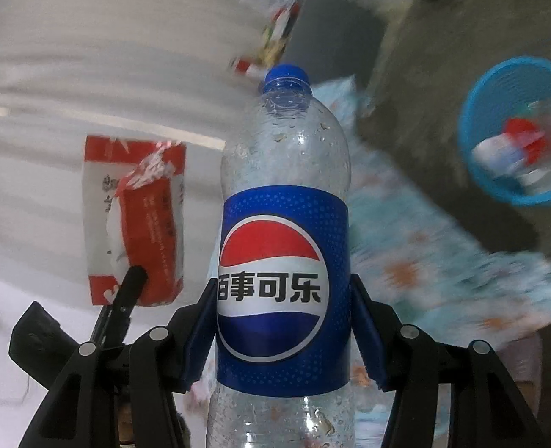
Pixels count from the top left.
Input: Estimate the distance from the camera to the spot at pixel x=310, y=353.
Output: 8.2cm
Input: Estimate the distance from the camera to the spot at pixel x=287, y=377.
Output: 7.8cm
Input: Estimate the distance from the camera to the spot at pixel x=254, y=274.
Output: 9.1cm
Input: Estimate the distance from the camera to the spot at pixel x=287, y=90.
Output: 12.9cm
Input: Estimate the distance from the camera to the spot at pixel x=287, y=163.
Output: 10.4cm
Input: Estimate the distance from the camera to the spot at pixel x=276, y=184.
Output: 10.1cm
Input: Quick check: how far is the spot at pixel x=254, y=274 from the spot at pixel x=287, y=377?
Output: 3.9cm
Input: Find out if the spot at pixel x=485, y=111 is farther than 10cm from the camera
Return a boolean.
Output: True
